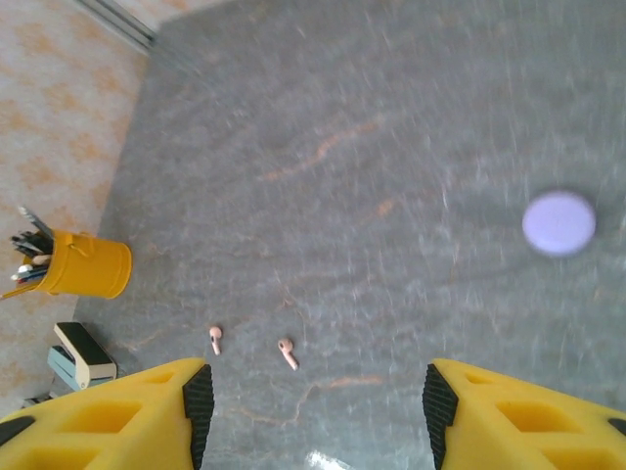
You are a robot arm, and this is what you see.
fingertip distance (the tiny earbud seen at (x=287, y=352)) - 0.330 meters.
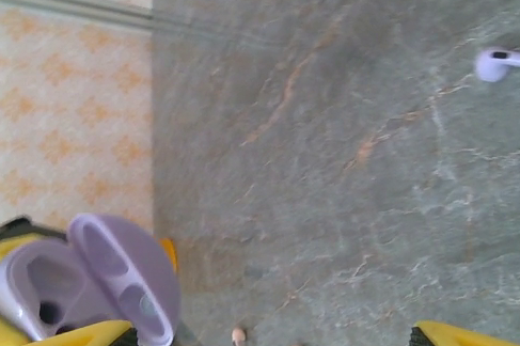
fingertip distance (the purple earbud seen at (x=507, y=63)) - 0.173 meters.
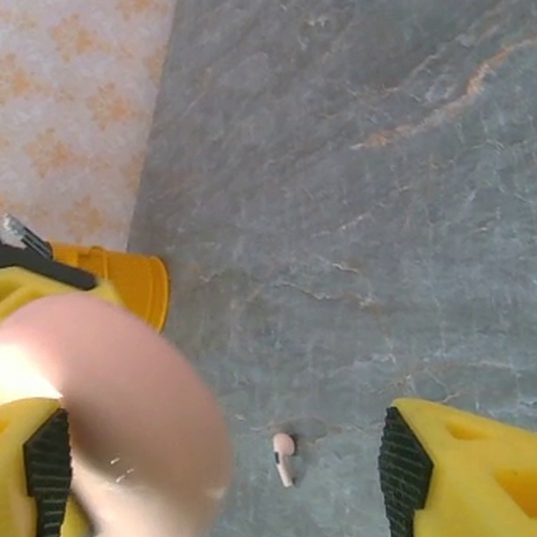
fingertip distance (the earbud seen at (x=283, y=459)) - 0.345 meters.
